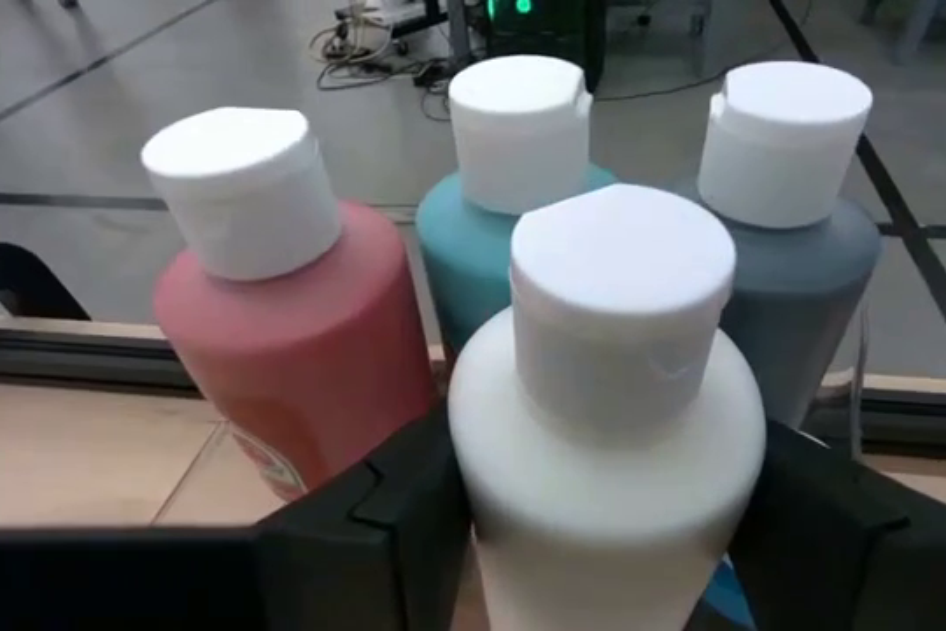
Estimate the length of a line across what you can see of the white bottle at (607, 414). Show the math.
Real size ≈ 4.6 cm
Opposite edges: (455, 441), (755, 388)
Size in the image = √((755 − 455)² + (441 − 388)²) = 305 px
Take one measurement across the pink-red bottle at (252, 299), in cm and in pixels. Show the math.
Real size ≈ 4.6 cm
Opposite edges: (177, 350), (379, 215)
Size in the image = √((379 − 177)² + (350 − 215)²) = 243 px
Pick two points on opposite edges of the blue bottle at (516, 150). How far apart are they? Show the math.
Real size ≈ 4.9 cm
Opposite edges: (424, 256), (583, 74)
Size in the image = √((583 − 424)² + (256 − 74)²) = 242 px
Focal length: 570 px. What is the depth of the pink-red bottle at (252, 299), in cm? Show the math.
Distance from the camera = focal length × real size / size in the image = 570 × 4.6 / 243 = 10.8 cm
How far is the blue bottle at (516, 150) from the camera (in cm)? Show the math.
Distance from the camera = focal length × real size / size in the image = 570 × 4.9 / 242 = 11.5 cm
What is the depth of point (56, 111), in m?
2.617
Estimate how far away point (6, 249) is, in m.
0.312
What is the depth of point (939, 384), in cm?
25.4
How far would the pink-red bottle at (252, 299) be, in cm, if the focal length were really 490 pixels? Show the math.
Distance from the camera = focal length × real size / size in the image = 490 × 4.6 / 243 = 9.3 cm
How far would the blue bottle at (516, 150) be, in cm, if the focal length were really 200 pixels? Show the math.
Distance from the camera = focal length × real size / size in the image = 200 × 4.9 / 242 = 4.0 cm
